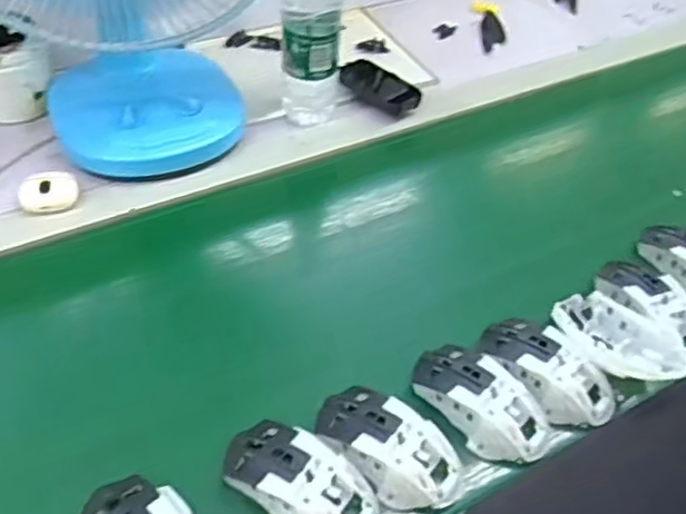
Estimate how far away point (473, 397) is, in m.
0.531
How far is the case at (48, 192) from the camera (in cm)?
68.0
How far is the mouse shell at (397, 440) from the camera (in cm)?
51.6
